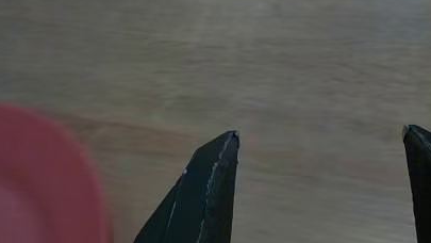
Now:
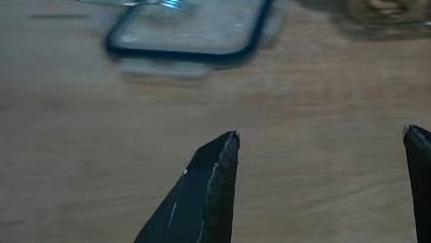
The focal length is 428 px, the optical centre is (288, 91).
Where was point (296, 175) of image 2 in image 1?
out of view
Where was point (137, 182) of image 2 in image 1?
[326, 29]
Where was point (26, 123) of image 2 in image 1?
out of view
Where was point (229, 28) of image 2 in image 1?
out of view
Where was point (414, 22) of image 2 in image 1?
out of view
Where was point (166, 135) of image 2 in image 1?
out of view
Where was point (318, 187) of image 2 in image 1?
out of view
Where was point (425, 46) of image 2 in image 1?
out of view
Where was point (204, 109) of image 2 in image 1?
out of view
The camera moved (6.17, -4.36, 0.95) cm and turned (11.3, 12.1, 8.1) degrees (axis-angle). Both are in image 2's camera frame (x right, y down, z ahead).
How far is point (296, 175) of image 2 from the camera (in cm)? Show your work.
Match in image 1: out of view, so can't triangulate
Depth ~ 28.4 cm
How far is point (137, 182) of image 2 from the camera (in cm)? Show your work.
Match in image 1: (326, 29)
Lens distortion: small
Without the rotation = (326, 29) rotated by (-11.3, -12.1, -8.1) degrees = (232, 116)
Parallax in x = 232 - 137 = 95 px
Pixels from centre = 232 - 288 = -56 px
Depth = (focal length * move right - pixels from centre * move ahead) / parallax = (428 * 6.17 - (-56) * 0.95) / 95 = (2640.76 - (-53.2)) / 95 = 2693.96 / 95 = 28.4 cm
